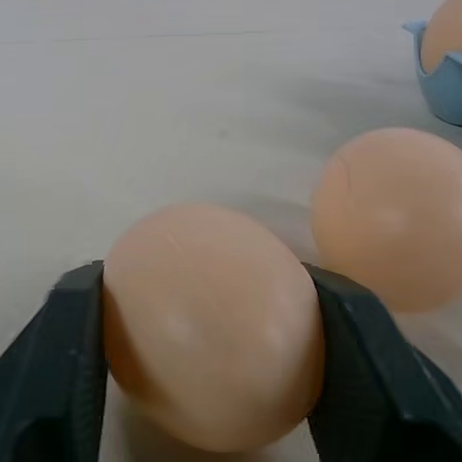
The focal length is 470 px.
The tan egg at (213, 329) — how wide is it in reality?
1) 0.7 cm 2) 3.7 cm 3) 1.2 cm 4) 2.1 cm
2) 3.7 cm
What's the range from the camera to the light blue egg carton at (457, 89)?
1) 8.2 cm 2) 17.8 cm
2) 17.8 cm
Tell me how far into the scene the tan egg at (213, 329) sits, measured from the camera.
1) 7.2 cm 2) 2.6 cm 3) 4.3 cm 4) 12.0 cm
1) 7.2 cm
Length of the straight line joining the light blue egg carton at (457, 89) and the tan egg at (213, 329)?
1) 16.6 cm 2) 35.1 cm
1) 16.6 cm
